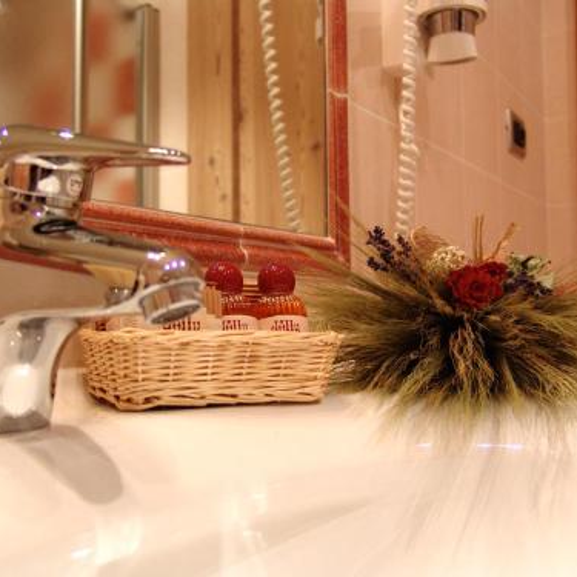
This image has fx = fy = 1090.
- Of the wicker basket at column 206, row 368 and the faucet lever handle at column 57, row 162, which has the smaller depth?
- the faucet lever handle
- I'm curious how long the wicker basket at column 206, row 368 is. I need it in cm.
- ~15.7 cm
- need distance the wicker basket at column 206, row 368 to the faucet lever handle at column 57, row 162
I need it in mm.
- ~183 mm
